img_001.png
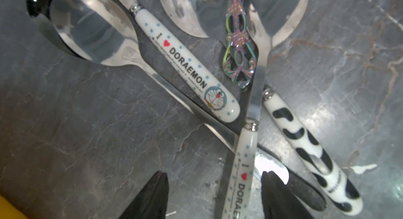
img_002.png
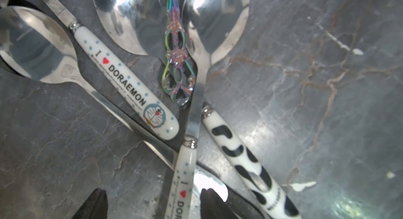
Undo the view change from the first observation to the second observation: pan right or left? left
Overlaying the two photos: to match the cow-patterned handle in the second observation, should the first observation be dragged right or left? left
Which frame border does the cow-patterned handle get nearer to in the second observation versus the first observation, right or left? left
